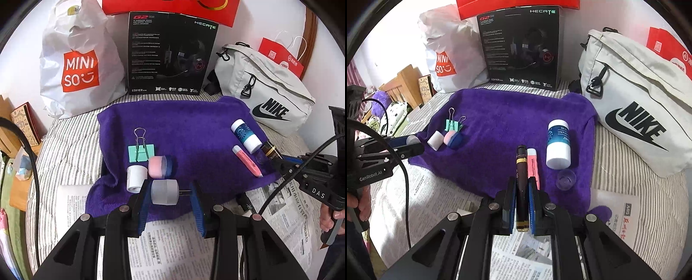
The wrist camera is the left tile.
The white roll near (136, 178) closer than 8 cm to the lens? Reply YES or NO.
NO
The black headset box near (170, 54) closer than 50 cm to the lens? Reply YES or NO.
YES
The Nike bag near (267, 95) closer than 47 cm to the lens? Reply YES or NO.
YES
The small white plug adapter near (165, 192) closer than 20 cm to the lens? Reply YES or NO.
YES
